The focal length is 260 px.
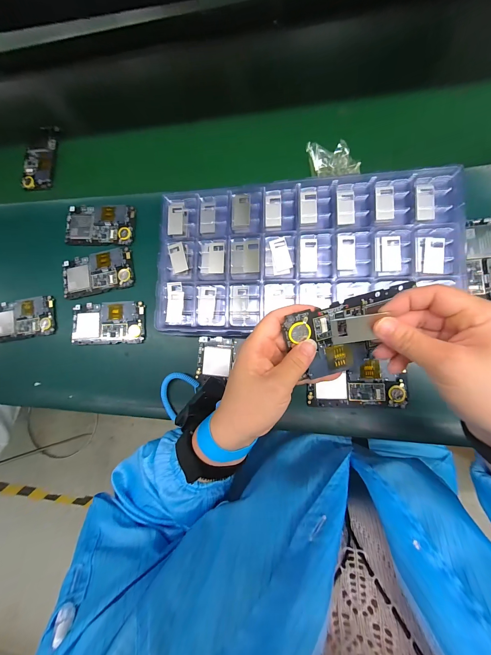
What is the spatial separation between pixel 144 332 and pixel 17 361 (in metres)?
0.24

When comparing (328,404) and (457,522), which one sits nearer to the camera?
(457,522)

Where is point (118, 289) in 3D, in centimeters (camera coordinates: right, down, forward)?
(-20.7, -6.2, 42.7)

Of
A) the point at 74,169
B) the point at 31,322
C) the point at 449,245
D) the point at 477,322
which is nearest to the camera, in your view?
the point at 477,322

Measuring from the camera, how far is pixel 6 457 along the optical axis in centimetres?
113.8

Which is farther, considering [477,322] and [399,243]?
[399,243]

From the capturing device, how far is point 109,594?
0.634ft

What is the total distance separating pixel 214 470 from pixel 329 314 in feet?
0.57

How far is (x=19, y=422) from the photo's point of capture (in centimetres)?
116.6

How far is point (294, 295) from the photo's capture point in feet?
1.13

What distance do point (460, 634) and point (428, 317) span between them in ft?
0.61

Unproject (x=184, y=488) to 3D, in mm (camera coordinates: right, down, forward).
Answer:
(-58, 153, 250)

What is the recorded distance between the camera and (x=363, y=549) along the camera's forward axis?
0.630ft

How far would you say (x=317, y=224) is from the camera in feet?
1.16

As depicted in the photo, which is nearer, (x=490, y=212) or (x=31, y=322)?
(x=490, y=212)

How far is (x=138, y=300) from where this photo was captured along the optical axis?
0.42 meters

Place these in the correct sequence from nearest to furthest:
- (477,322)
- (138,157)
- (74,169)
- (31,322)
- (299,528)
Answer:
(477,322), (299,528), (31,322), (74,169), (138,157)

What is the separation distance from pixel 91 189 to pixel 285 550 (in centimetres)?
64.4

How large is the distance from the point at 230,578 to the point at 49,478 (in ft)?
4.66

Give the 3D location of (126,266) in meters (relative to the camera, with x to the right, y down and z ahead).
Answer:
(-0.193, -0.099, 0.426)

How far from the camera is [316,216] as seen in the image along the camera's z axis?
0.35 m

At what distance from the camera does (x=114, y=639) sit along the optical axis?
15.6 cm

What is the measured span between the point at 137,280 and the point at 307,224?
0.28 metres
